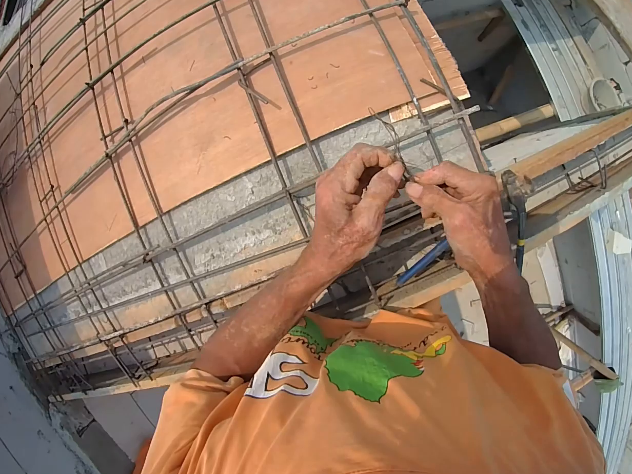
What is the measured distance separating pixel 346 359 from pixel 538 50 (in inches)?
75.03

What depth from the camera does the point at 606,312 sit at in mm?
1418

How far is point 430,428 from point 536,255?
3.856 m

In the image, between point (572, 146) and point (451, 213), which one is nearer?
point (451, 213)

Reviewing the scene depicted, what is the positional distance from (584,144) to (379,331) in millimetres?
423

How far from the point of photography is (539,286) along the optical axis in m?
3.205

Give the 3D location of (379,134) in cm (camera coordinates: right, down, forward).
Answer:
(7.9, -12.8, 37.2)

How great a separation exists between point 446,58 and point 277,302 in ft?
1.186

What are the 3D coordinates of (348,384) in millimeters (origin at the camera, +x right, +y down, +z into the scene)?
(23, 119, 232)

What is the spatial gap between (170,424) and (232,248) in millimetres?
240

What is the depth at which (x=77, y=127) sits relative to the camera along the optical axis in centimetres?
41.7

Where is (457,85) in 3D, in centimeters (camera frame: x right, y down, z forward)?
(17.8, -19.3, 33.9)

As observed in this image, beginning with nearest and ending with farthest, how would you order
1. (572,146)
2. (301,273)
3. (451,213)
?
(451,213)
(301,273)
(572,146)

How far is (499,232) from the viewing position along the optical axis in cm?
24.3

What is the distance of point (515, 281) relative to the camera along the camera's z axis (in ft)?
0.824

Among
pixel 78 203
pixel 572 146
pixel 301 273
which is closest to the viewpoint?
pixel 301 273

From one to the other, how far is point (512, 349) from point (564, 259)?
393.9 cm

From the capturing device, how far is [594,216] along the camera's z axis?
52.04 inches

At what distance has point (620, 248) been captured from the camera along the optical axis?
1.229 m

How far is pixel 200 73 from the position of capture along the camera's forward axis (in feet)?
1.229

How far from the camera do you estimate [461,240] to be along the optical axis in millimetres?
251

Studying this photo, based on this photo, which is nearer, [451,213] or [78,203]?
[451,213]

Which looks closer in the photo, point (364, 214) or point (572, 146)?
point (364, 214)
